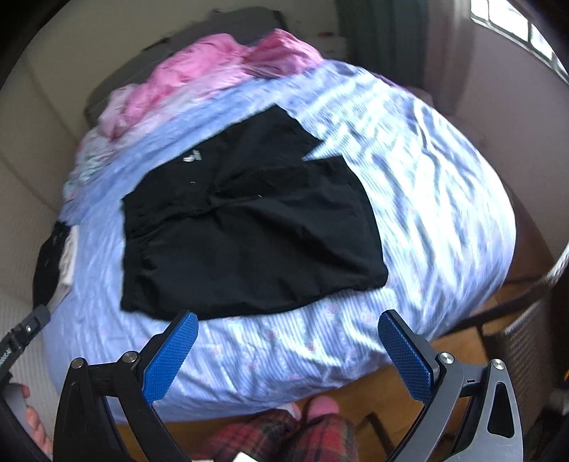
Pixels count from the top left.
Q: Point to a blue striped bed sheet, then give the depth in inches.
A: [427, 184], 14.1 inches
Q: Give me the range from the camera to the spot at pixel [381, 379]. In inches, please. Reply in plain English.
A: 24.9 inches.
